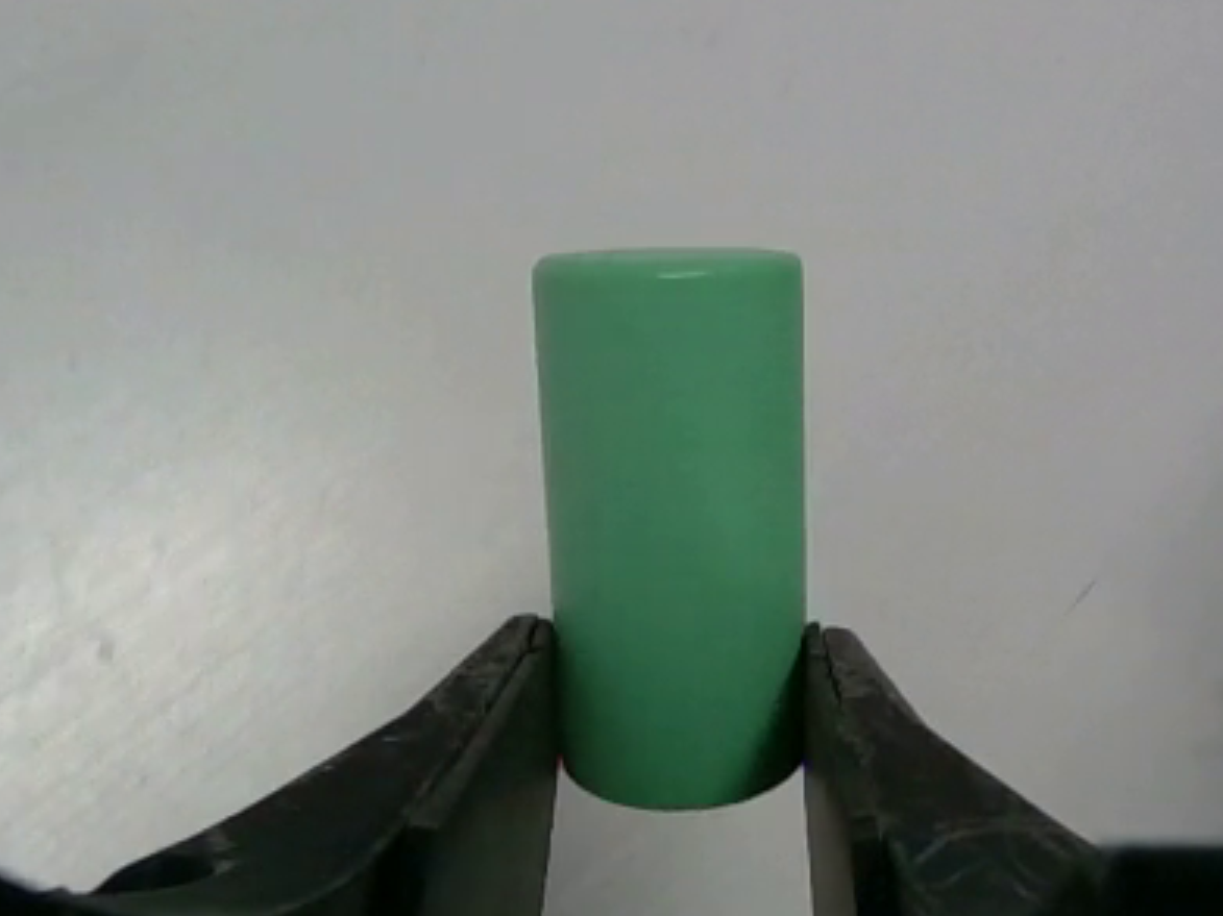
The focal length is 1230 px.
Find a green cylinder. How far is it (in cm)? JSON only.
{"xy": [670, 348], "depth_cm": 12.0}
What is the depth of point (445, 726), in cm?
10.6
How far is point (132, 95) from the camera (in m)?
0.249
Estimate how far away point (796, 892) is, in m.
0.268
